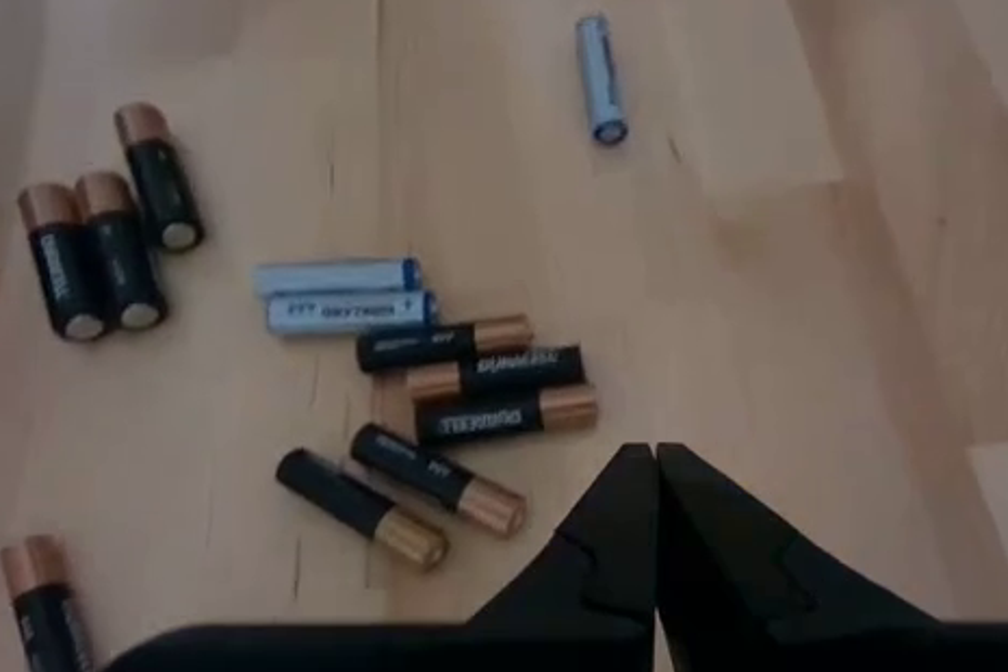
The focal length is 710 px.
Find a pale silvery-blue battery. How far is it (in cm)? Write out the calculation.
Position in the image: (365, 274)
Opposite edges: (254, 281), (420, 272)
Size in the image = √((420 − 254)² + (281 − 272)²) = 166 px
Physical size ≈ 4.4 cm
Depth = focal length × physical size / size in the image = 710 × 4.4 / 166 = 18.8 cm
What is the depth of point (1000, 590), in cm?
15.1
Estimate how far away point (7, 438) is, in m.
0.179
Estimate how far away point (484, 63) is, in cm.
22.2
